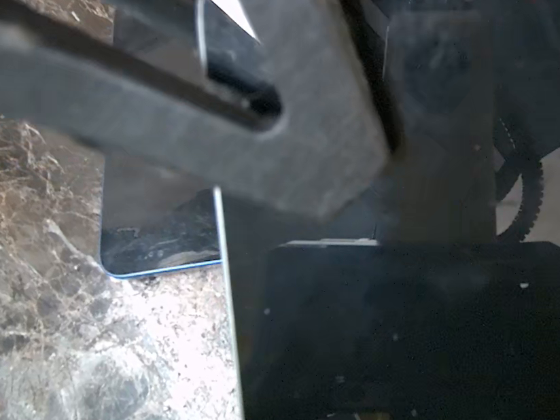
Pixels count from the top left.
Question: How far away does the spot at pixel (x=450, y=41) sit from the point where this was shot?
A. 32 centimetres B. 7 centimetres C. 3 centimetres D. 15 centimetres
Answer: B

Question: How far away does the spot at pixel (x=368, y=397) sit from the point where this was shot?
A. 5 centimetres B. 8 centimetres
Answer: B

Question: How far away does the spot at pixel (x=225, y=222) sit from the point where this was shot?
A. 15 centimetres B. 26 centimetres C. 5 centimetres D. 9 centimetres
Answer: D

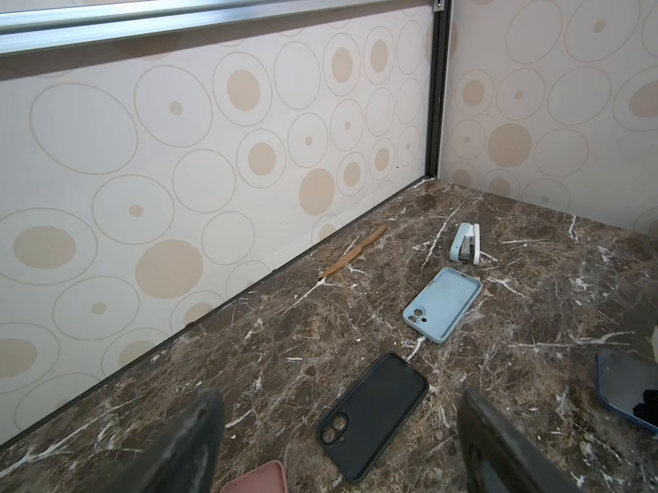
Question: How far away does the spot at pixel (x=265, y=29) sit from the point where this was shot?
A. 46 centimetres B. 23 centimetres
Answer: A

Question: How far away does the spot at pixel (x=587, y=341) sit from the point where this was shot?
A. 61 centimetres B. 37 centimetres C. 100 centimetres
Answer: B

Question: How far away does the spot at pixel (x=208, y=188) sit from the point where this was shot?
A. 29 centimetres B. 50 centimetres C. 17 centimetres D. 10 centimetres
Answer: B

